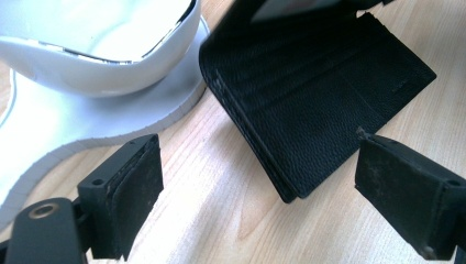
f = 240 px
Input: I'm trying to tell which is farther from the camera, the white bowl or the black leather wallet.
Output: The white bowl
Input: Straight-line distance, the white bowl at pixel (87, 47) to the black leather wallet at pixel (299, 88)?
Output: Approx. 177 millimetres
